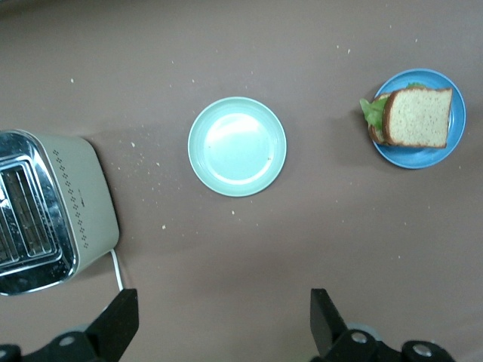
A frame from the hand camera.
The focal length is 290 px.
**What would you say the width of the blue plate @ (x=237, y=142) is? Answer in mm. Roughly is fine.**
around 199 millimeters

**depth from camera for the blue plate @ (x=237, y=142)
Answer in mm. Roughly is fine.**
around 604 millimeters

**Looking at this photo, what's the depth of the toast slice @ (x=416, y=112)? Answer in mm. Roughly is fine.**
around 530 millimeters

